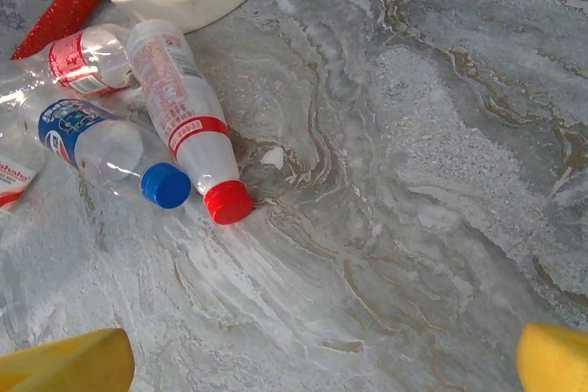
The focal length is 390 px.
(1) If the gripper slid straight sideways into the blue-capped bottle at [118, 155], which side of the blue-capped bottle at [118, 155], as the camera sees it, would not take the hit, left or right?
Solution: Left
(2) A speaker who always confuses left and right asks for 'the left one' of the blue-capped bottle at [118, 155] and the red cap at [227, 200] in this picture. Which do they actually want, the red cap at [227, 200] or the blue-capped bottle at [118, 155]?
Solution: The red cap
